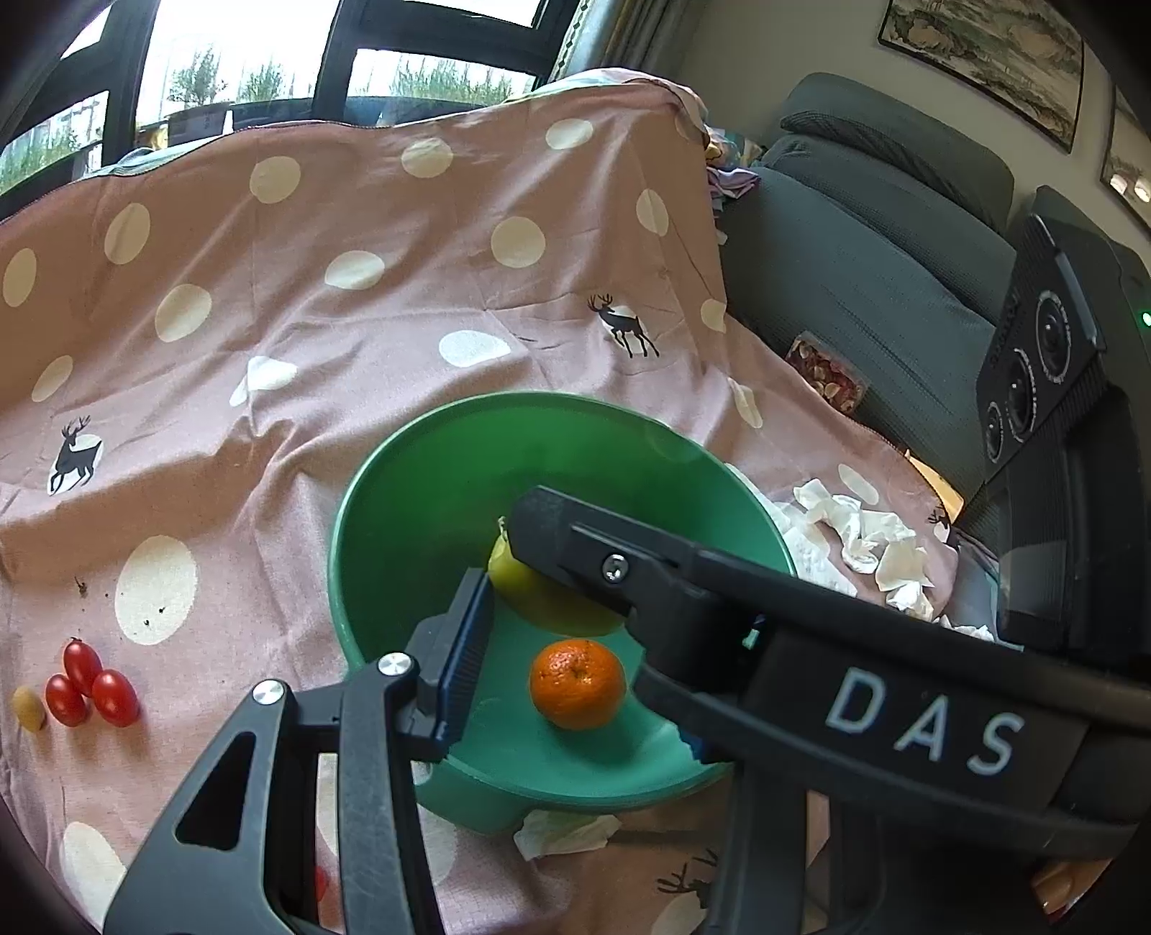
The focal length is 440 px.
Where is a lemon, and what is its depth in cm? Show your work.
Location: (532, 597)
Edge pixels: (490, 555), (595, 636)
Size in pixels = sqrt((595 - 490)^2 + (636 - 555)^2) = 133 px
Physical size: about 3.5 cm
Distance from the camera = focal length * physical size / size in pixels = 440 * 3.5 / 133 = 11.6 cm
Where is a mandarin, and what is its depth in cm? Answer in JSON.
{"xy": [577, 682], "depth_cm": 16.7}
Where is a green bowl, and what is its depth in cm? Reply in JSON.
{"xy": [403, 518], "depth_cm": 20.3}
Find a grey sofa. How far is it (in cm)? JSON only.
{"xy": [863, 238], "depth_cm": 56.5}
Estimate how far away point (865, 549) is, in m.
0.34
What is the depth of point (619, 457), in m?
0.26
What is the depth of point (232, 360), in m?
0.29
